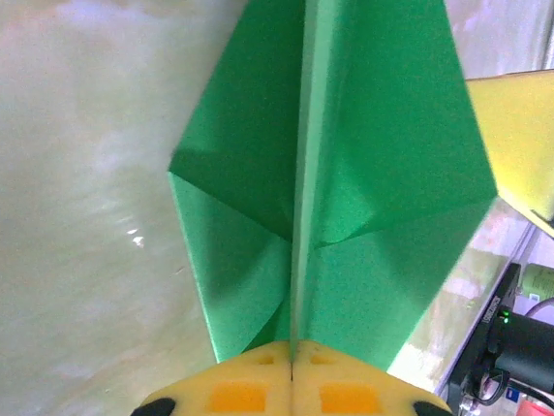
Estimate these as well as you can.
The camera is separated from the point at column 184, row 315 by 9 centimeters.
As far as I can tell, the point at column 412, row 282 is 10 centimeters from the camera.
The depth of the point at column 124, row 260 is 7 centimeters.
The distance between the lens and the point at column 337, row 386 is 7 centimeters.
The point at column 229, row 336 has a depth from the camera of 9 centimeters.
The segment joining the point at column 505, row 251 and the point at column 124, row 260 has a length of 42 centimeters.
Looking through the camera, the point at column 505, row 251 is about 39 centimeters away.
Looking through the camera, the point at column 125, row 401 is about 8 centimeters away.
